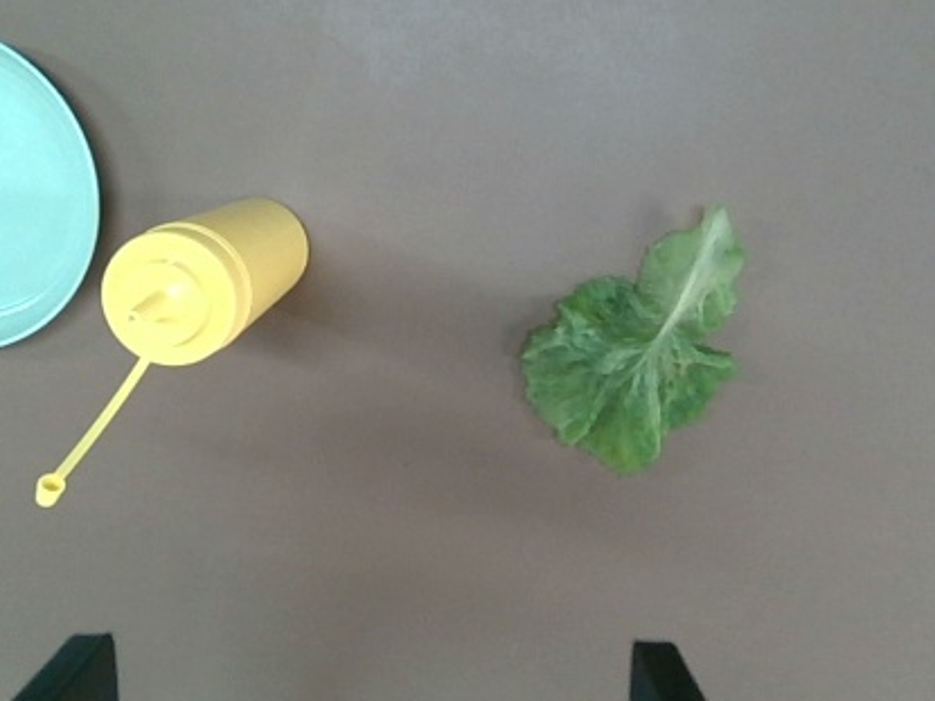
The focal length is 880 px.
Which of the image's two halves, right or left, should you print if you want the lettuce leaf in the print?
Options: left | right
right
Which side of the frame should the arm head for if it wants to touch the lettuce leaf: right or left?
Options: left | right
right
